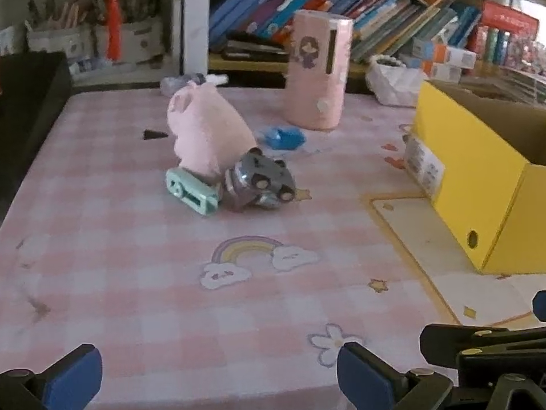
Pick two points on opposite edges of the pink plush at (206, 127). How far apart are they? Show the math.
Actual span ≈ 7.3 cm
Edges: (177, 155), (231, 105)
Apparent span = √((231 − 177)² + (155 − 105)²) = 74 px
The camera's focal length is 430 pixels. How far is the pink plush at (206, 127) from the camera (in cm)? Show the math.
Distance from the camera = focal length × actual span ÷ apparent span = 430 × 7.3 ÷ 74 = 42.4 cm
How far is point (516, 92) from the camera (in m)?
0.70
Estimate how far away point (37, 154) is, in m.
0.48
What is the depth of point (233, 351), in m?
0.27
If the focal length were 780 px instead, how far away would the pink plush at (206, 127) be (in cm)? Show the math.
Distance from the camera = focal length × actual span ÷ apparent span = 780 × 7.3 ÷ 74 = 76.9 cm
